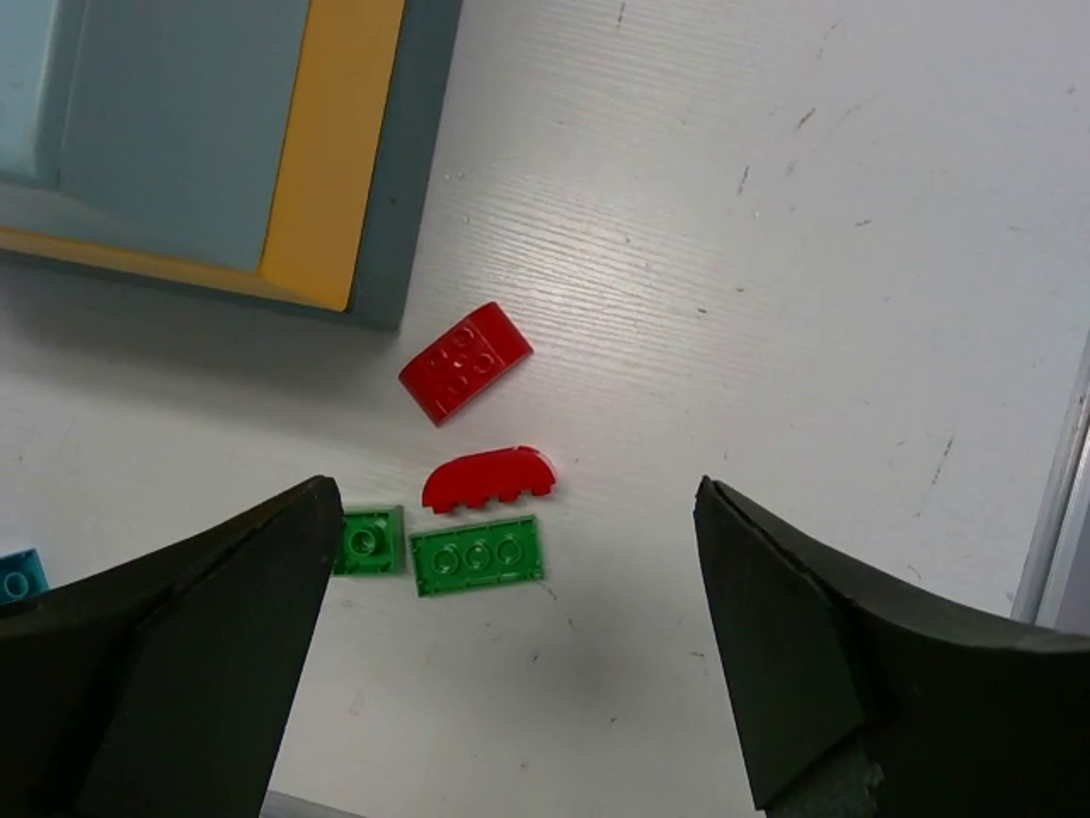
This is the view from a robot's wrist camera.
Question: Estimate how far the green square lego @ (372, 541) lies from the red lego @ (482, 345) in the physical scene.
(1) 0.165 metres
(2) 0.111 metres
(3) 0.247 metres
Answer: (2)

